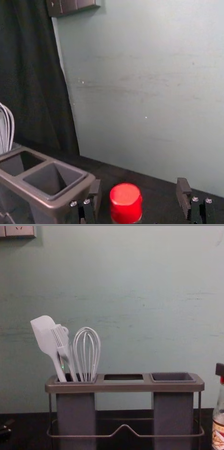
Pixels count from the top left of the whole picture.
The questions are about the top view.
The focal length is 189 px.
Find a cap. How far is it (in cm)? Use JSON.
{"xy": [125, 203], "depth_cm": 16.0}
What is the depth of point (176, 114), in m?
0.701
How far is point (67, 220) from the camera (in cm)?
19.7
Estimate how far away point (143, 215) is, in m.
0.358
